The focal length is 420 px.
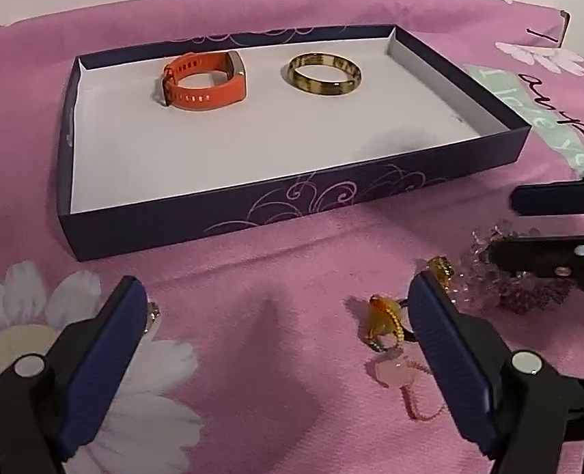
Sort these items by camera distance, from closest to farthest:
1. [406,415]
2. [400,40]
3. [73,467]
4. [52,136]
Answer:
[73,467] → [406,415] → [52,136] → [400,40]

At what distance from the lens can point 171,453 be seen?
13.6 cm

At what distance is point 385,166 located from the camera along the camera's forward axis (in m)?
0.219

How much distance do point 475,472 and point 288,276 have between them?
123mm

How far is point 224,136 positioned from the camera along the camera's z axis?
26.6 cm

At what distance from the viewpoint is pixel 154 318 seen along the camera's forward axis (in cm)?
17.5

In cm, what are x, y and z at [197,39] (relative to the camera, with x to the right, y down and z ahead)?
(-7.7, -15.9, 30.8)

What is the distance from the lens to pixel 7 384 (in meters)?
0.066

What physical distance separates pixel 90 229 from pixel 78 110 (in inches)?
5.22

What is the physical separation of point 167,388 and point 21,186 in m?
0.159

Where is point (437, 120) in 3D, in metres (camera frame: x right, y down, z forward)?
(0.114, -0.087, 0.304)

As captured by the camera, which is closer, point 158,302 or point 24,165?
point 158,302

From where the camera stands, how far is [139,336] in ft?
0.355

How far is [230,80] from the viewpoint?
0.907ft

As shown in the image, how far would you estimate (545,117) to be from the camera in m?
0.325

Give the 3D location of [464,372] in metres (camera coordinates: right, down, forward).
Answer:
(0.036, 0.030, 0.082)

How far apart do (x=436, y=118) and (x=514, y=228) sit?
0.118 m

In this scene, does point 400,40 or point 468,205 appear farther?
point 400,40

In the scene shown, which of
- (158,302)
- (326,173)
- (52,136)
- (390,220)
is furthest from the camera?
(52,136)

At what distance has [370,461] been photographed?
14.1 centimetres

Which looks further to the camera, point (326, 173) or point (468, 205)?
point (468, 205)

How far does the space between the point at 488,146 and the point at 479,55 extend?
0.217 meters

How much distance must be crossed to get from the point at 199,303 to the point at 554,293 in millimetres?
183
